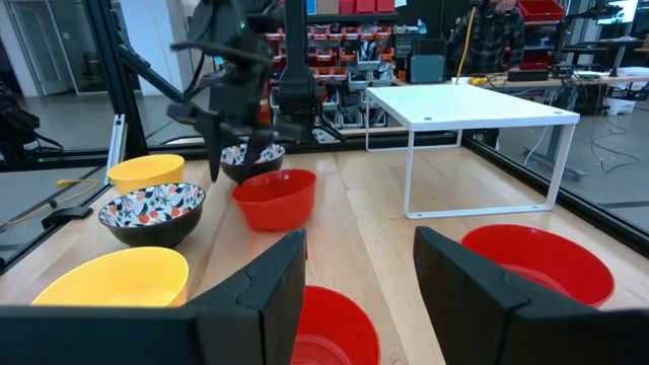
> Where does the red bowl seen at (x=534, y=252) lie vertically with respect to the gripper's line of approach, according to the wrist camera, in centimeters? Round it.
13 centimetres down
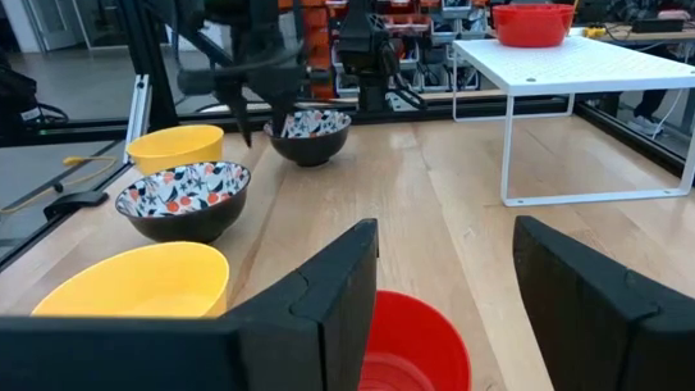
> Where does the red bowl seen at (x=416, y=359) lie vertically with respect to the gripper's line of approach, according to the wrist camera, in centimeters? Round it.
15 centimetres down
